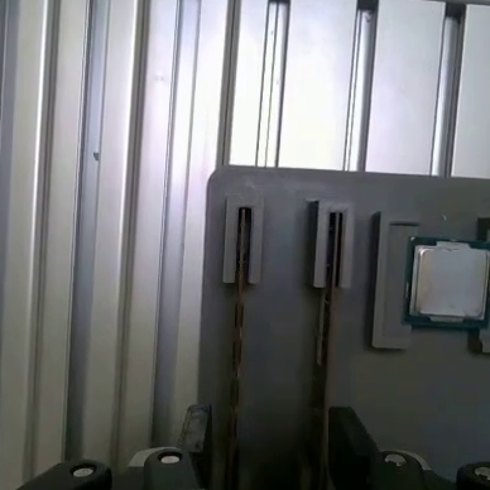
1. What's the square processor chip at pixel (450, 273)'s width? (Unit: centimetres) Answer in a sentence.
A gripper closing on the square processor chip at pixel (450, 273) needs an opening of about 3.5 centimetres.
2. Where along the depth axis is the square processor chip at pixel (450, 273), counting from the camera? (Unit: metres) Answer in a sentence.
Seen from the camera, the square processor chip at pixel (450, 273) lies at a depth of 0.207 metres.
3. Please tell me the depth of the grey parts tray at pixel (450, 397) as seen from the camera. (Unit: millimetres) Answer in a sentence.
From the lens, the grey parts tray at pixel (450, 397) is about 222 millimetres away.
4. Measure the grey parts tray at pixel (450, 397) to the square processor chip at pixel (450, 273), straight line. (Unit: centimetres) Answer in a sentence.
From the grey parts tray at pixel (450, 397) to the square processor chip at pixel (450, 273) it is 5.8 centimetres.
